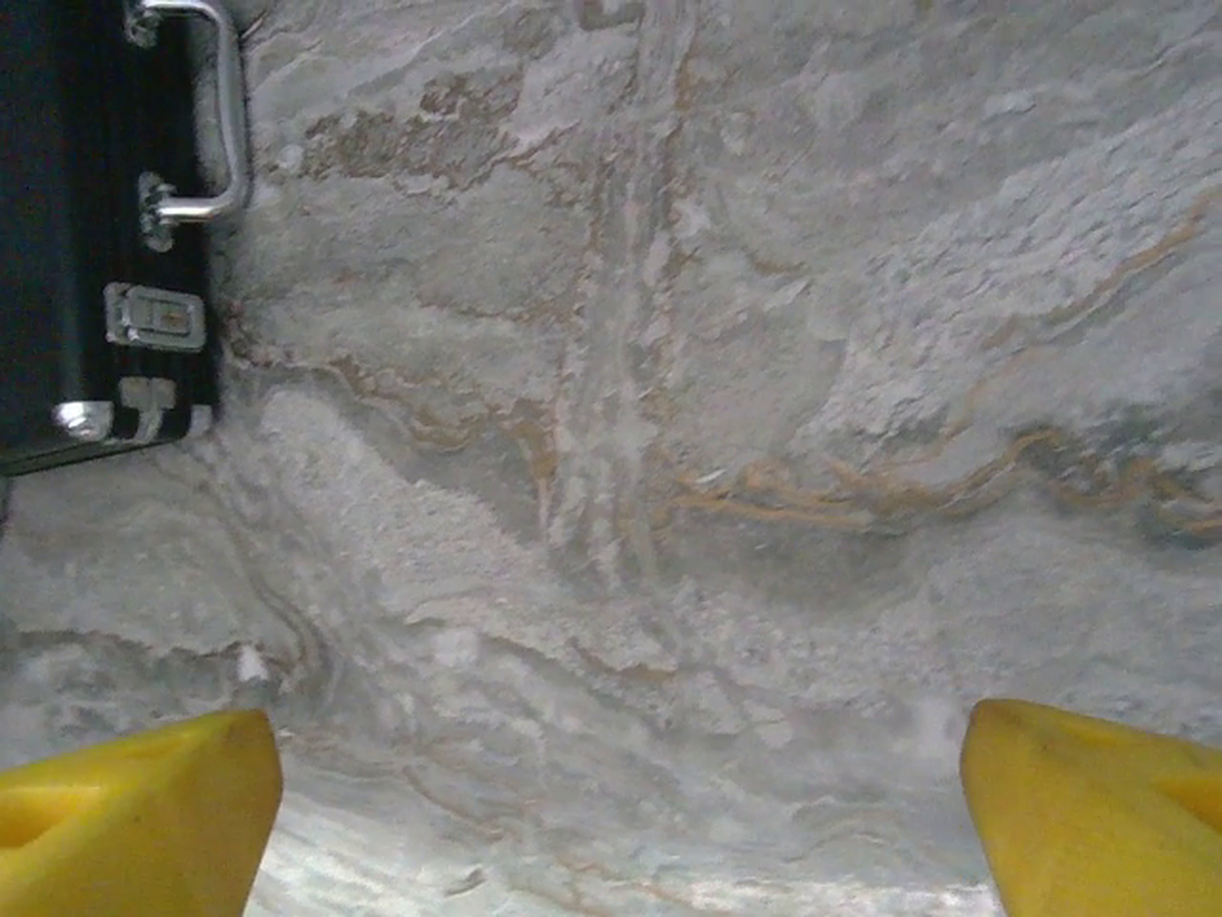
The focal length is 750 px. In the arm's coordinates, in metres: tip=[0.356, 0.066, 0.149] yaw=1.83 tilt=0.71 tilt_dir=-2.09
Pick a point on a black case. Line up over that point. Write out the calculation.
Black case: pixel (96, 106)
Going straight down, the gripper lands at: (870, 595)
Offset right in the picture ≈ -0.304 m
Offset up in the picture ≈ 0.202 m
Picture right, in the arm's axes = (cos(yaw), sin(yaw)) = (cos(1.83), sin(1.83)) = (-0.256, 0.967)
Picture up, in the arm's axes = (-sin(yaw), cos(yaw)) = (-0.967, -0.256)
Move = offset right · picture right + offset up · picture up = -0.304 · (-0.256, 0.967) + 0.202 · (-0.967, -0.256) = (-0.118, -0.346) m
Target = tip + move = (0.356, 0.066) + (-0.118, -0.346) = (0.238, -0.280) m
Distance to move = √((-0.118)² + (-0.346)²) = 0.366 m
Lined up to begin with (within 0.02 m)? 0.366 ≥ 0.02, so no
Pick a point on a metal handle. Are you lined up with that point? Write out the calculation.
Metal handle: pixel (163, 209)
Going straight down, the gripper lands at: (870, 595)
Offset right in the picture ≈ -0.290 m
Offset up in the picture ≈ 0.160 m
Picture right, in the arm's axes = (cos(yaw), sin(yaw)) = (cos(1.83), sin(1.83)) = (-0.256, 0.967)
Picture up, in the arm's axes = (-sin(yaw), cos(yaw)) = (-0.967, -0.256)
Move = offset right · picture right + offset up · picture up = -0.290 · (-0.256, 0.967) + 0.160 · (-0.967, -0.256) = (-0.080, -0.321) m
Target = tip + move = (0.356, 0.066) + (-0.080, -0.321) = (0.276, -0.255) m
Distance to move = √((-0.080)² + (-0.321)²) = 0.331 m
Lined up (within 0.02 m)? 0.331 ≥ 0.02, so no
